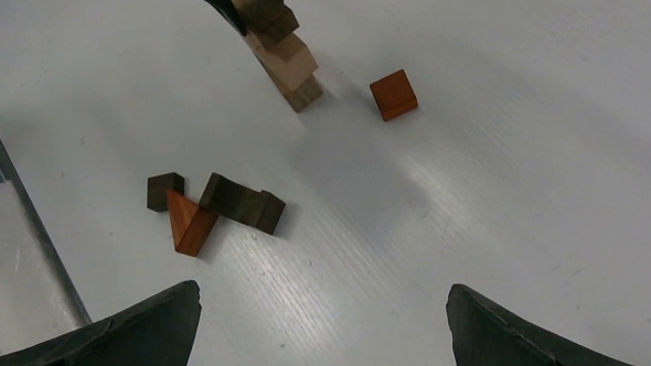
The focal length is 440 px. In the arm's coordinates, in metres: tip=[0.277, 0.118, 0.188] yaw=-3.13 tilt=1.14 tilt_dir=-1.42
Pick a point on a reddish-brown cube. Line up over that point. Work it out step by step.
Reddish-brown cube: pixel (393, 93)
Where the gripper would land: (404, 320)
Error right in the picture ~ 0.000 m
Error up in the picture ~ 0.176 m
Picture right, in the arm's axes = (cos(yaw), sin(yaw)) = (cos(-3.13), sin(-3.13)) = (-1.000, -0.012)
Picture up, in the arm's axes = (-sin(yaw), cos(yaw)) = (0.012, -1.000)
Move = error right * picture right + error up * picture up = 0.000 * (-1.000, -0.012) + 0.176 * (0.012, -1.000) = (0.002, -0.176) m
Target = tip + move = (0.277, 0.118) + (0.002, -0.176) = (0.279, -0.058) m
Length of the move = sqrt(0.002**2 + (-0.176)**2) = 0.176 m
Already lined up (within 0.02 m)? 0.176 >= 0.02, so no
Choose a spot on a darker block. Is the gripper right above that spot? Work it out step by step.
Darker block: pixel (170, 181)
Where the gripper would land: (404, 320)
Error right in the picture ~ -0.203 m
Error up in the picture ~ 0.124 m
Picture right, in the arm's axes = (cos(yaw), sin(yaw)) = (cos(-3.13), sin(-3.13)) = (-1.000, -0.012)
Picture up, in the arm's axes = (-sin(yaw), cos(yaw)) = (0.012, -1.000)
Move = error right * picture right + error up * picture up = -0.203 * (-1.000, -0.012) + 0.124 * (0.012, -1.000) = (0.204, -0.122) m
Target = tip + move = (0.277, 0.118) + (0.204, -0.122) = (0.481, -0.004) m
Length of the move = sqrt(0.204**2 + (-0.122)**2) = 0.238 m
Lined up (within 0.02 m)? 0.238 >= 0.02, so no
